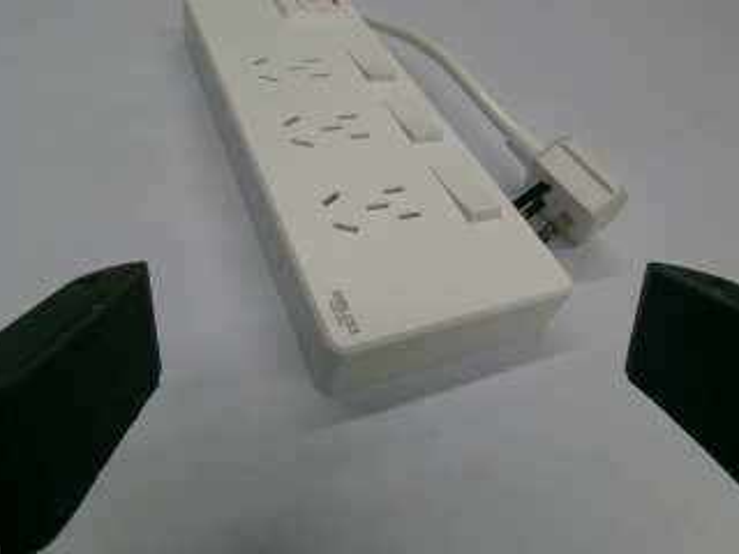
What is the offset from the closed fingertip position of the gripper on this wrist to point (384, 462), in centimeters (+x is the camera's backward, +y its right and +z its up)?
(-2.9, -0.4, -5.0)

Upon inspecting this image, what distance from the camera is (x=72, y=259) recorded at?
0.164 meters

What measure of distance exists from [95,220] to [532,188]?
6.48 inches

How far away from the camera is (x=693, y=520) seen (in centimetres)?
14.6

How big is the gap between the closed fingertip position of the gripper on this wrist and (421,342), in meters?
0.040

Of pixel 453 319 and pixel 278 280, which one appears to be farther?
pixel 278 280

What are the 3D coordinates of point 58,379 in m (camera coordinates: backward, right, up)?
(-0.065, -0.041, -0.013)

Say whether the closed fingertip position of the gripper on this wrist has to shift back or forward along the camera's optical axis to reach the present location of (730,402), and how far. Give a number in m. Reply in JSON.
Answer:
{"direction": "back", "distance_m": 0.035}

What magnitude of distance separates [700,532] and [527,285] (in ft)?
0.280

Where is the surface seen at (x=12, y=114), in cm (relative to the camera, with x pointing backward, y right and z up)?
(-20.2, -14.7, 6.7)

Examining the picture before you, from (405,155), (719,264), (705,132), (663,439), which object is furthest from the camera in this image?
(705,132)

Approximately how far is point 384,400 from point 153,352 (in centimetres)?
8.1

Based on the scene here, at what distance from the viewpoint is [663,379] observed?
89mm

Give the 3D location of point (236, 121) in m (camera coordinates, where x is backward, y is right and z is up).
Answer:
(-0.188, -0.050, 0.059)

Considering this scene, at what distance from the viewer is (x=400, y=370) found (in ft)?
0.506

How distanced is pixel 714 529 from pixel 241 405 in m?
0.142

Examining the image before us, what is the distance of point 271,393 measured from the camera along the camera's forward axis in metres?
0.147

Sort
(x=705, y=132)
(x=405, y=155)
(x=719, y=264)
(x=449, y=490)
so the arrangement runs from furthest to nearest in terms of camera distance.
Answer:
(x=705, y=132) > (x=719, y=264) > (x=405, y=155) > (x=449, y=490)

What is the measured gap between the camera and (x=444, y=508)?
5.34 inches

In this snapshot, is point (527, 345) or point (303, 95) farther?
point (303, 95)

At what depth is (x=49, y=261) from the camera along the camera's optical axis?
0.529 ft

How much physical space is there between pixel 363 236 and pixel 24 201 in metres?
0.123

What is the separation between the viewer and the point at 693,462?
0.158m

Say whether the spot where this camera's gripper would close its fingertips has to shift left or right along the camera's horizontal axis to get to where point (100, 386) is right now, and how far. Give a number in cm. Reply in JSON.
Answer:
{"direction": "left", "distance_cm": 4.8}

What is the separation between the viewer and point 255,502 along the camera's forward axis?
0.128 metres

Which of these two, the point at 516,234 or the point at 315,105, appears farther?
the point at 315,105
